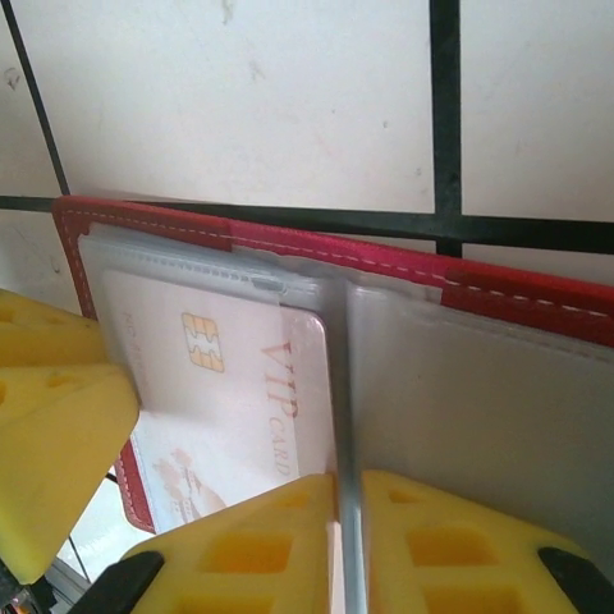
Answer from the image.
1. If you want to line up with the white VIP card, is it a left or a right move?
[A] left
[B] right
A
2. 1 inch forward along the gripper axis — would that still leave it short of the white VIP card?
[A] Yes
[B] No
B
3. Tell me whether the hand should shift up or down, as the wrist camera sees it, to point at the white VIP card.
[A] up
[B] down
A
